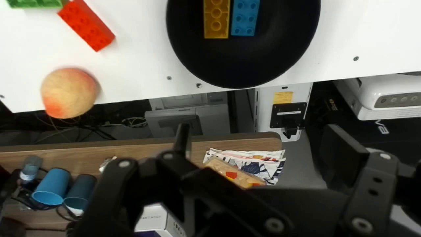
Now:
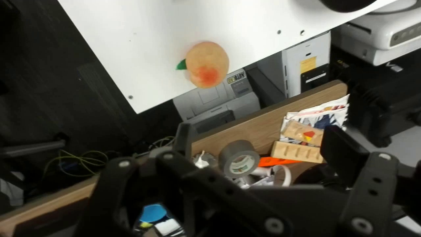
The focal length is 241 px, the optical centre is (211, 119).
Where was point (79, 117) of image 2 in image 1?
hidden
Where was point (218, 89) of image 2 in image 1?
hidden
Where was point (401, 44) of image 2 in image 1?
[388, 109]
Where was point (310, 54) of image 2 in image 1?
[287, 87]
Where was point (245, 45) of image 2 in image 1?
[129, 81]
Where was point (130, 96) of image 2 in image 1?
[1, 96]
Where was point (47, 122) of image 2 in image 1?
hidden
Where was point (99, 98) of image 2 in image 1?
hidden
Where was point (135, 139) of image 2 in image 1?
[108, 109]
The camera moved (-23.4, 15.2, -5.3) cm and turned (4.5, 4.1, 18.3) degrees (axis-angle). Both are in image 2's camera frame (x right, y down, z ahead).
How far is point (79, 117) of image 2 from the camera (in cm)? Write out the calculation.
In image 1: hidden, so can't triangulate
Estimated depth: about 128.7 cm
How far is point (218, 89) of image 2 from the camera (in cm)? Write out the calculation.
In image 1: hidden, so can't triangulate
Estimated depth: about 125.8 cm
